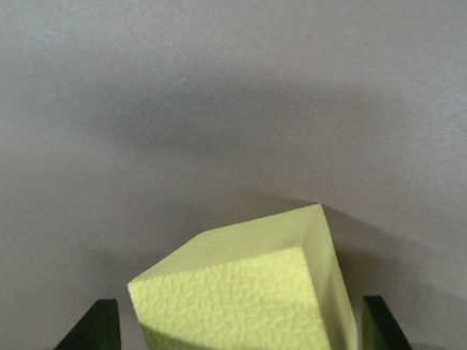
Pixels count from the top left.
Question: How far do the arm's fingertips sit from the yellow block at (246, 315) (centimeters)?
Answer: That's about 4.6 cm.

